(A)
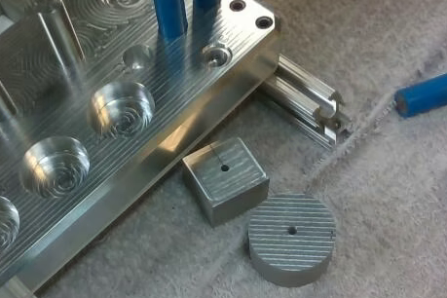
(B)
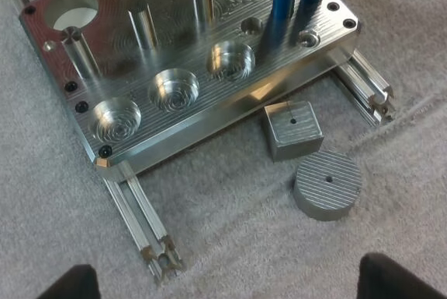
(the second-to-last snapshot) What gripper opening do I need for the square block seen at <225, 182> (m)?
0.04 m.
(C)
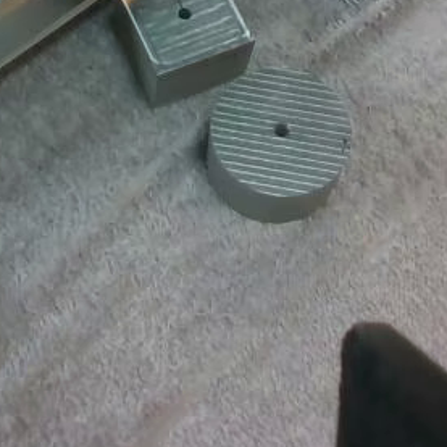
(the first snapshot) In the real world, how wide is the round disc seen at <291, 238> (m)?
0.05 m.
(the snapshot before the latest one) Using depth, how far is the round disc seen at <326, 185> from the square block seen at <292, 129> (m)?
0.05 m.
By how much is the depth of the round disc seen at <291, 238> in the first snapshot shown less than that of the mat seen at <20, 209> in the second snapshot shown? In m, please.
0.06 m.
